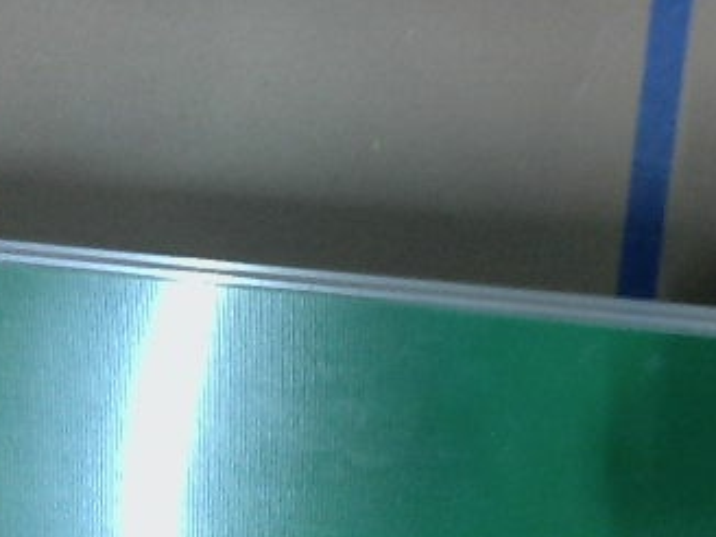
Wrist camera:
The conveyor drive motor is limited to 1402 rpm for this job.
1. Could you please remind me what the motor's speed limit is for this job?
1402 rpm
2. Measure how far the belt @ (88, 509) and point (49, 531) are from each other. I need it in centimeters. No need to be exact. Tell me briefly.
1 cm
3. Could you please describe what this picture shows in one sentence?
A shiny green surface with a bright streak of reflected light fills the lower part of the view, bordered by a silvery metallic edge, with a plain grey-brown surface crossed by a blue stripe beyond it.
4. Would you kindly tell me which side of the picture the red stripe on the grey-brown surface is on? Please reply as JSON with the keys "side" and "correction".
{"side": "right", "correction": "The stripe is blue, not red."}
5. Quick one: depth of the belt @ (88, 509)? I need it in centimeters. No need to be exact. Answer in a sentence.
It's roughly 23 cm from the lens.
